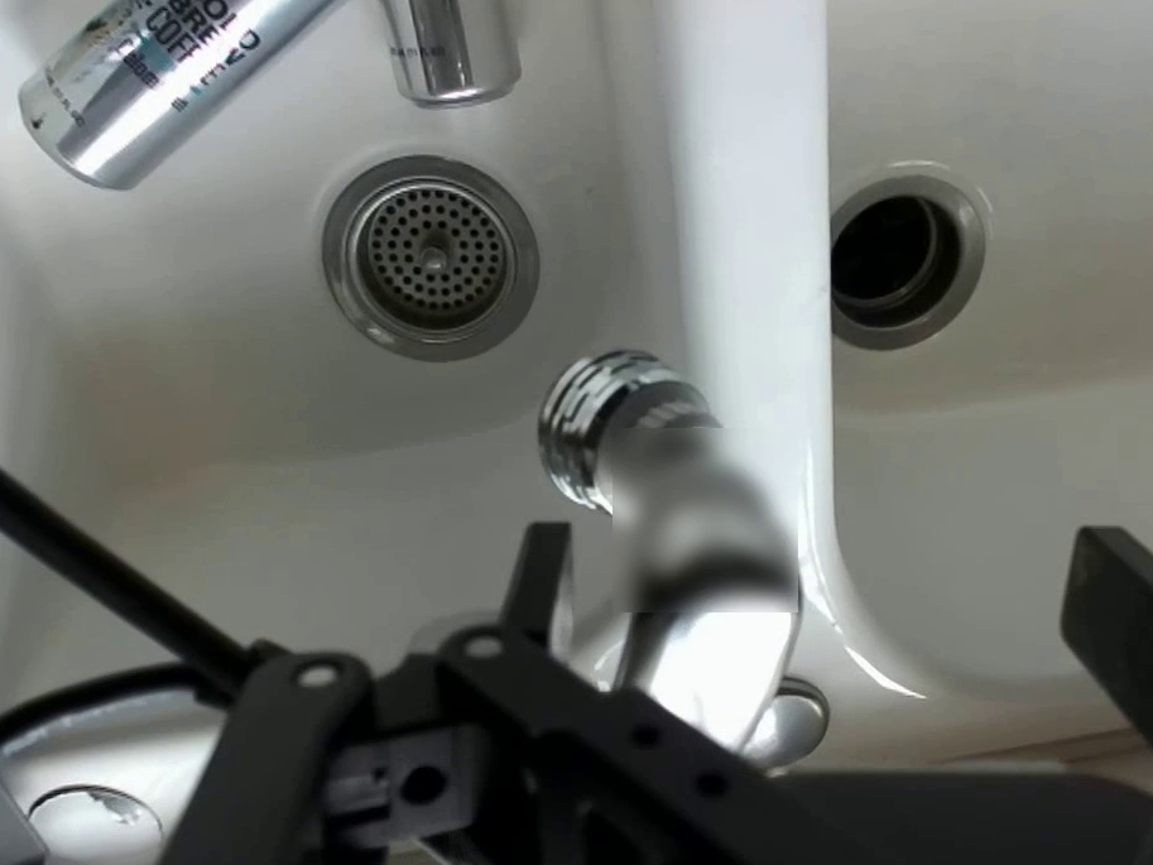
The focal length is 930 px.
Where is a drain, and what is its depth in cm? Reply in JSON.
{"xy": [427, 229], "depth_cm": 50.2}
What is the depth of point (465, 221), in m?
0.502
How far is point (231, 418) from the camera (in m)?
0.530
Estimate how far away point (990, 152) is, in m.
0.569
